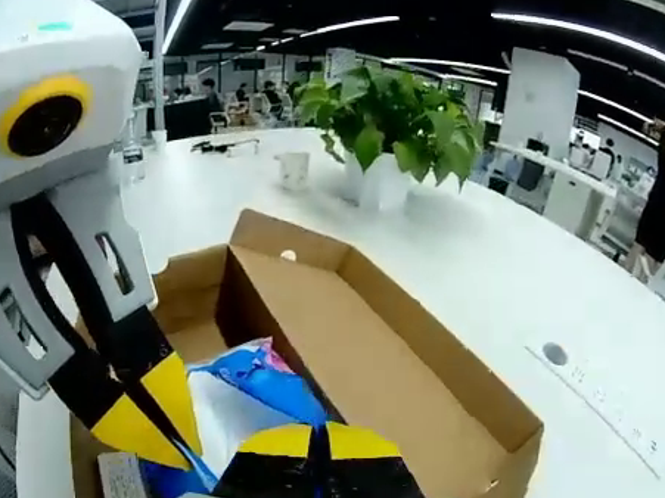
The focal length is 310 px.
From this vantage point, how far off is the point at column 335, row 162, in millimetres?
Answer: I'd estimate 991 millimetres.
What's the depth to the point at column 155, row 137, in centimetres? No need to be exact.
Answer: It's 118 centimetres away.
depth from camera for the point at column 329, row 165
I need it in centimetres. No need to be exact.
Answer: Looks like 95 centimetres.
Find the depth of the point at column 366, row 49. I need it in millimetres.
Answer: 5554 millimetres, roughly.
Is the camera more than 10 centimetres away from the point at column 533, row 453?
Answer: yes
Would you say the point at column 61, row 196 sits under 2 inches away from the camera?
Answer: no
